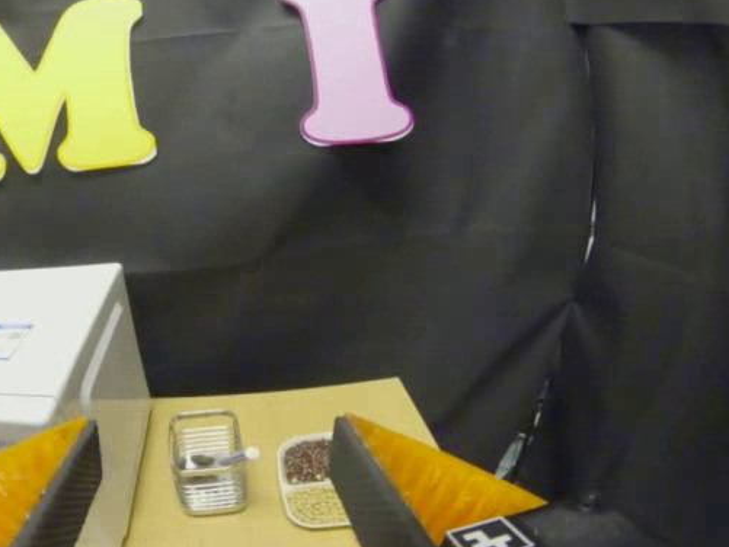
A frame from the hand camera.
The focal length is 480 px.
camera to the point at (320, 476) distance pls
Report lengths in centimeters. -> 49.4 cm
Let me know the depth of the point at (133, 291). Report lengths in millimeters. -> 668 mm
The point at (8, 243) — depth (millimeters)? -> 572 mm
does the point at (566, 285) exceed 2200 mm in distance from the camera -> no
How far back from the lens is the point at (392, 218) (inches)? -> 29.8 in
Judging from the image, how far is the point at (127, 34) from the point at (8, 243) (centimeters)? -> 42.9 cm
